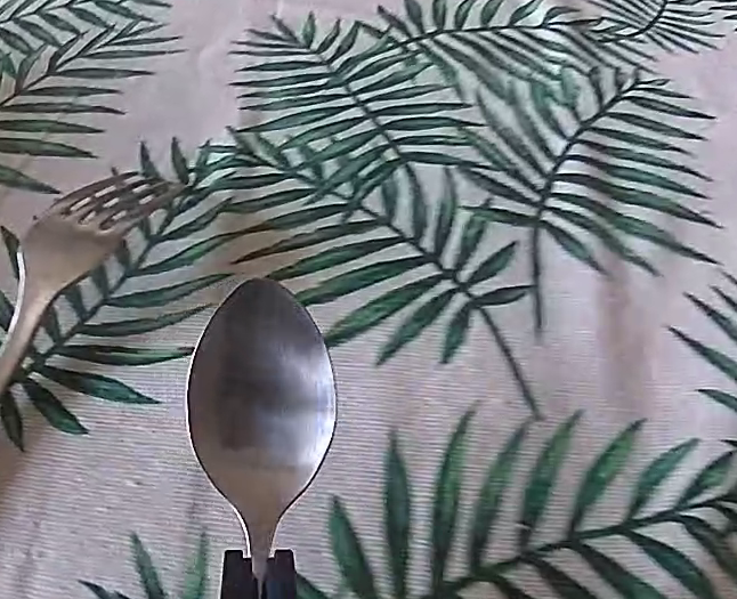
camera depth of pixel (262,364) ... 13.6 cm.
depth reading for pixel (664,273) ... 19.7 cm.
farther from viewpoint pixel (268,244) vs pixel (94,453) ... Pixel (268,244).
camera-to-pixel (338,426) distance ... 15.9 cm.
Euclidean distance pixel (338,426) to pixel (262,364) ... 3.2 cm.
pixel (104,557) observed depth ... 13.5 cm.
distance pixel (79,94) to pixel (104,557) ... 17.0 cm.
